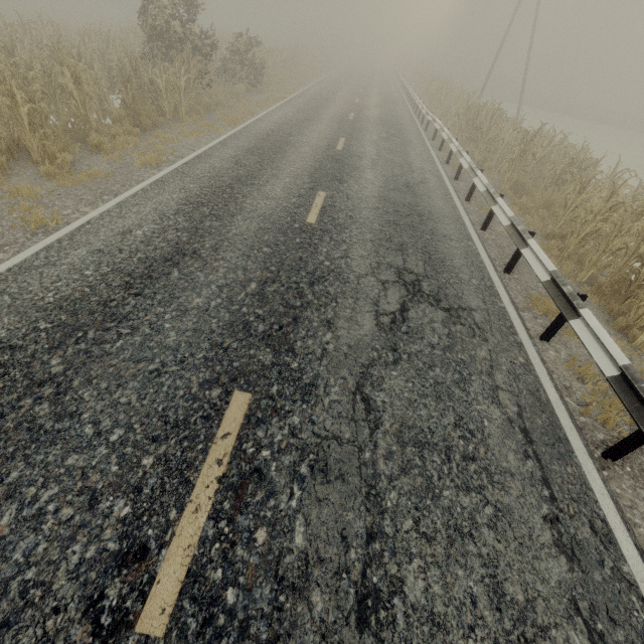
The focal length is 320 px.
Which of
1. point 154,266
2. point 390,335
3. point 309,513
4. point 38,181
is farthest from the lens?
point 38,181

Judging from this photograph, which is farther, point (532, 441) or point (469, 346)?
point (469, 346)

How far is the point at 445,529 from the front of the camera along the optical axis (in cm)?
260

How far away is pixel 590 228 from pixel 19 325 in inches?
393

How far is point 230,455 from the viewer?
274 centimetres

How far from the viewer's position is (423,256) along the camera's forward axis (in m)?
6.09

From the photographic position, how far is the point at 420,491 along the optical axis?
279cm

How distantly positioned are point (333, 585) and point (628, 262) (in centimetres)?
769

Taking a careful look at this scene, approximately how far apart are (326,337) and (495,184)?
36.1ft

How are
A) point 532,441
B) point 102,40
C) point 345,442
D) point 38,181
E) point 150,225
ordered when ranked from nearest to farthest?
point 345,442 < point 532,441 < point 150,225 < point 38,181 < point 102,40

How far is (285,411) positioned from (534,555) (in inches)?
93.2

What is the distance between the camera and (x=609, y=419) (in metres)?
3.94

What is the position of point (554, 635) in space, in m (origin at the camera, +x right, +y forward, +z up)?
(1.62, 2.24, -2.18)

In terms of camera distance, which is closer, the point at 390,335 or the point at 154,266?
the point at 390,335

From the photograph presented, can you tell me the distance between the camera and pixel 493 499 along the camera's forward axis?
287cm

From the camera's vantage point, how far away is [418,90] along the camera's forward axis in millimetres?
30578

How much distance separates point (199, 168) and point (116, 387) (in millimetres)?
6491

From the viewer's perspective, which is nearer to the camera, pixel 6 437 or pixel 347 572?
pixel 347 572

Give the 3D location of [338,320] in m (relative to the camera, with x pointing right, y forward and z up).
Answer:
(0.22, 4.27, 0.02)

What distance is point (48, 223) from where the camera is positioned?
17.5 ft

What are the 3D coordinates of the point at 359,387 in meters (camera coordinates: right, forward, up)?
(0.41, 3.50, -0.72)

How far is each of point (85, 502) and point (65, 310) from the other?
93.4 inches

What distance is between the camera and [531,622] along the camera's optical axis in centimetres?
227
